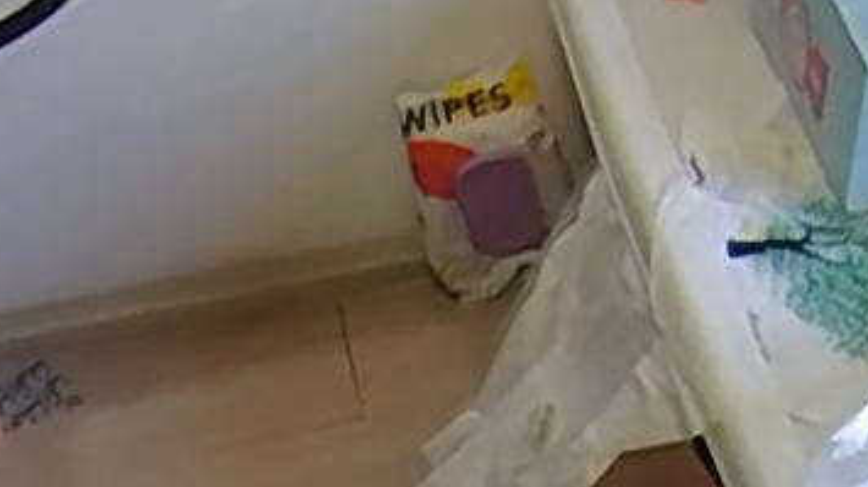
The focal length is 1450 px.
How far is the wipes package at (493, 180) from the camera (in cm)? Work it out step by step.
Edges: (448, 80), (509, 286)
Physical span ≈ 17.9 cm
Span in the image = √((509 - 448)² + (286 - 80)²) = 215 px
Depth = focal length × physical span / span in the image = 1450 × 17.9 / 215 = 120.7 cm
